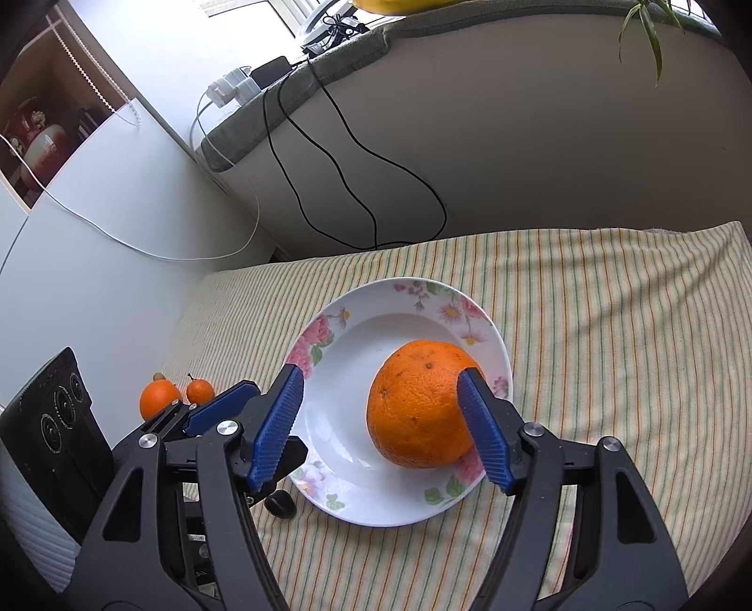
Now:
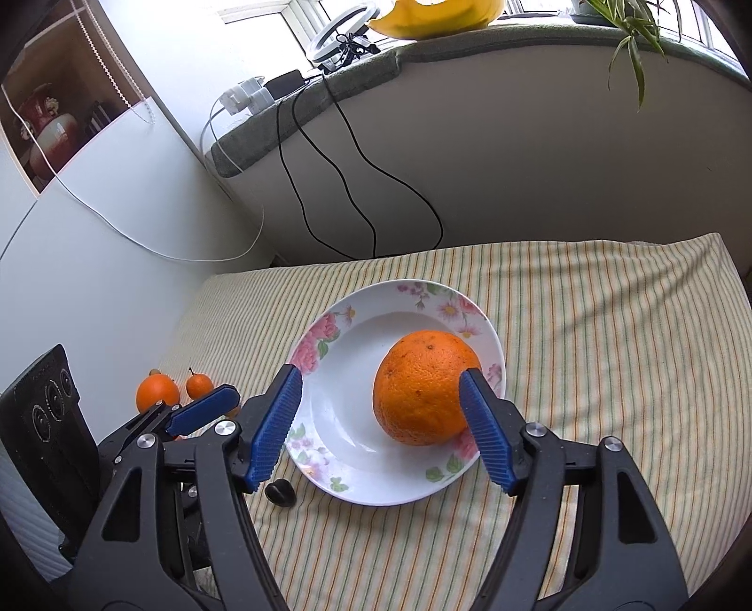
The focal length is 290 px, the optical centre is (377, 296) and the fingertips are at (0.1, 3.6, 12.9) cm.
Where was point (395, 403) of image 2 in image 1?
[389, 428]
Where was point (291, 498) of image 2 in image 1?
[291, 509]
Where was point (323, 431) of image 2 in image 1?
[319, 444]
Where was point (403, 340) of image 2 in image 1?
[400, 354]
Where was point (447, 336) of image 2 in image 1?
[448, 350]
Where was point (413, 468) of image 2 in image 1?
[411, 488]
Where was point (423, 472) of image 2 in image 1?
[422, 492]
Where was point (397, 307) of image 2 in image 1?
[395, 307]
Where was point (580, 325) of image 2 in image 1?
[595, 327]
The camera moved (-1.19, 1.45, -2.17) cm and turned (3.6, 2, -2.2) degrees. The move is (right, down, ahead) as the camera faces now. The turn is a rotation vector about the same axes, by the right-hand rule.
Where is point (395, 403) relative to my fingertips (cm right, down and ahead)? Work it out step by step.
Match in image 1: (389, 428)
Lens distortion: small
Corrected for the turn = (389, 428) rotated by (-3.6, -2, 2.2) degrees = (373, 451)
Shift in y = 451 - 403 = 48 px
Pixels from centre = 451 - 296 = 155 px
Depth = (focal length · move down - pixels from centre · move ahead) / shift = (290 · 1.45 - 155 · (-2.17)) / 48 = (420.5 - (-336.35)) / 48 = 756.85 / 48 = 15.8 cm
Right of the camera ≈ 1.0 cm
Down from the camera ≈ 6.1 cm
From the fingertips = (right, down, depth) - fingertips = (1.0, 6.1, 15.8) - (0.1, 3.6, 12.9) = (0.9, 2.5, 2.9) cm
Between the fingers? no
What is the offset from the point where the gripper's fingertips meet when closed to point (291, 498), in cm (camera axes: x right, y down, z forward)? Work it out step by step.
Match in image 1: (291, 509)
Lens distortion: too large to triangulate
Depth by eye ≈ 18.3 cm
Right of the camera ≈ -6.9 cm
Down from the camera ≈ 16.2 cm
From the fingertips = (right, down, depth) - fingertips = (-6.9, 16.2, 18.3) - (0.1, 3.6, 12.9) = (-7.0, 12.6, 5.4) cm
Between the fingers? no
